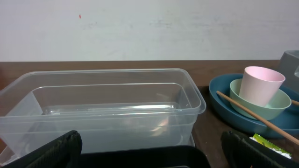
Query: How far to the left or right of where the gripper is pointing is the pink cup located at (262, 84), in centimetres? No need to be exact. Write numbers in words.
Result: Twenty-three centimetres right
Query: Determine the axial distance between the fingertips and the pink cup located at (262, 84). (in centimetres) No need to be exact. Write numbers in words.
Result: Twenty centimetres
